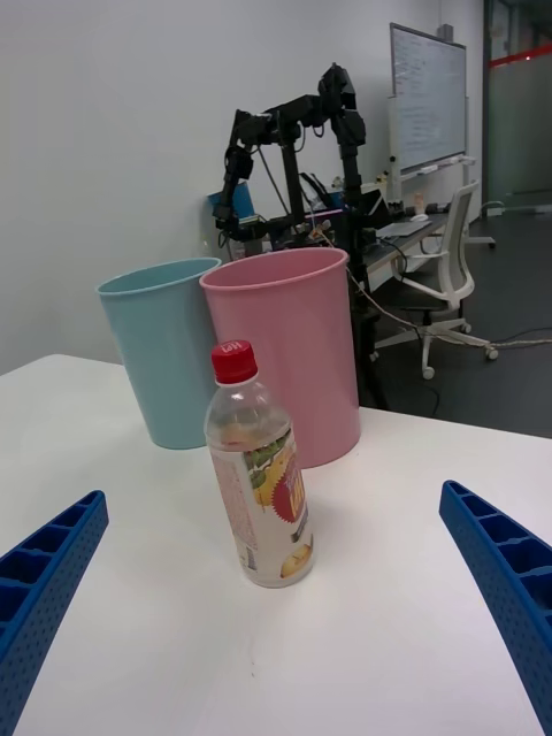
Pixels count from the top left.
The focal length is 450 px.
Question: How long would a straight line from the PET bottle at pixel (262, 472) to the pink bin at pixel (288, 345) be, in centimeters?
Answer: 15.6

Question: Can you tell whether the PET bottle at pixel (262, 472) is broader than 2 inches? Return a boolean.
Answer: True

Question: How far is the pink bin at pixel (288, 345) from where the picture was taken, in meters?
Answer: 0.451

